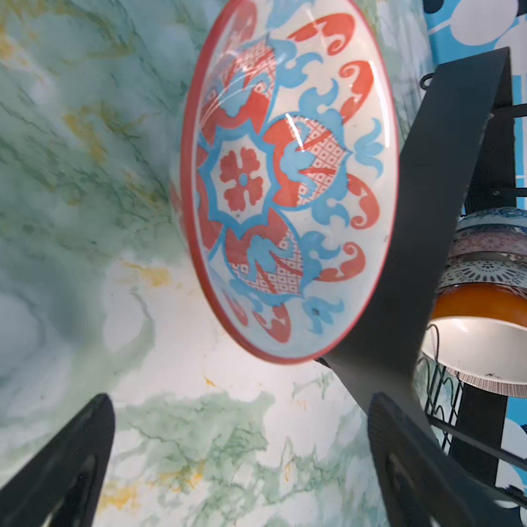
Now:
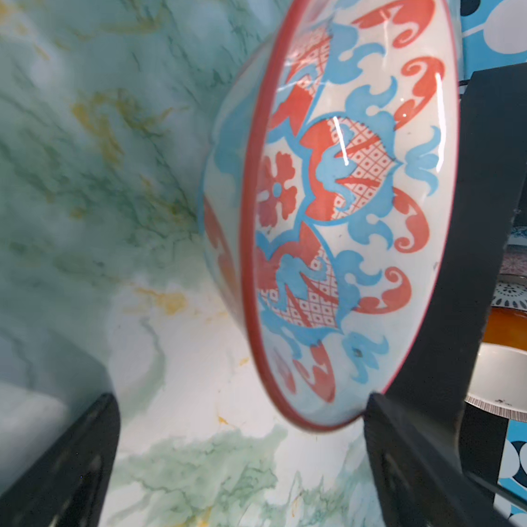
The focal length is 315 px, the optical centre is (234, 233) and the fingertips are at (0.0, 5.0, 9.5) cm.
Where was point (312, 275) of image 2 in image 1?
[280, 253]
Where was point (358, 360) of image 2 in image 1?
[315, 317]
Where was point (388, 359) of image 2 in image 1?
[342, 316]
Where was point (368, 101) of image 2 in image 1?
[317, 101]
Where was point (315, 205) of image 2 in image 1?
[281, 193]
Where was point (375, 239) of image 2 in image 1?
[335, 220]
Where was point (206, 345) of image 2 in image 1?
[190, 314]
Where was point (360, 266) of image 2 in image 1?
[322, 244]
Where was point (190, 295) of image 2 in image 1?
[172, 270]
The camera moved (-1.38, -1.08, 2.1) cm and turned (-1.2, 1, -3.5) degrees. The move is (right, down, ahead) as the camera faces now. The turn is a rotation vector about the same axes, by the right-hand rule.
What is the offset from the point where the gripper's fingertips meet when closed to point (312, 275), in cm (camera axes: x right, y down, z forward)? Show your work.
In image 1: (280, 253)
Lens distortion: small
Corrected for the turn = (280, 253) rotated by (1.2, -1, 3.5) degrees = (273, 249)
Shift in x = 273 − 312 = -39 px
Pixels from centre = 273 − 234 = 39 px
Depth = (focal length × move right − pixels from centre × move ahead) / shift = (315 × (-1.38) − 39 × 2.1) / (-39) = (-434.7 − 81.9) / (-39) = -516.6 / (-39) = 13.2 cm
Right of the camera = (x − centre x) × depth / focal length = (312 − 234) × 13.2 / 315 = 3.3 cm
Down from the camera = (y − centre y) × depth / focal length = (275 − 233) × 13.2 / 315 = 1.8 cm
From the fingertips = (right, down, depth) − fingertips = (3.3, 1.8, 13.2) − (0.0, 5.0, 9.5) = (3.3, -3.2, 3.7) cm
Would the fingertips close on that exact spot? no
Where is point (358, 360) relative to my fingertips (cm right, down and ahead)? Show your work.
In image 1: (315, 317)
Lens distortion: small
Corrected for the turn = (315, 317) rotated by (1.2, -1, 3.5) degrees = (304, 314)
Shift in x = 304 − 358 = -54 px
Pixels from centre = 304 − 234 = 70 px
Depth = (focal length × move right − pixels from centre × move ahead) / shift = (315 × (-1.38) − 70 × 2.1) / (-54) = (-434.7 − 147) / (-54) = -581.7 / (-54) = 10.8 cm
Right of the camera ≈ 4.2 cm
Down from the camera ≈ 4.1 cm
From the fingertips = (right, down, depth) − fingertips = (4.2, 4.1, 10.8) − (0.0, 5.0, 9.5) = (4.2, -0.9, 1.3) cm
Would the fingertips close on that exact spot? no
